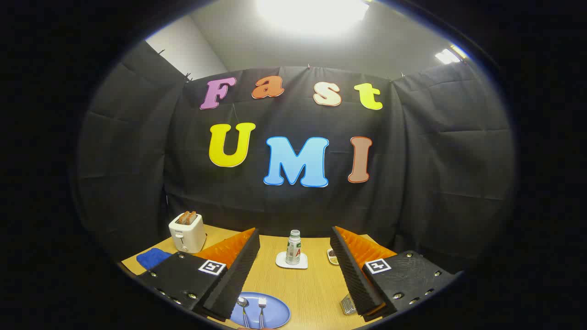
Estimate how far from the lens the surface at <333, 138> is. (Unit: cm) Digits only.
79.7

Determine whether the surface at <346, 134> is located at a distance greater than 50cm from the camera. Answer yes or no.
yes

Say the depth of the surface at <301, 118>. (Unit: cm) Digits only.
80.6

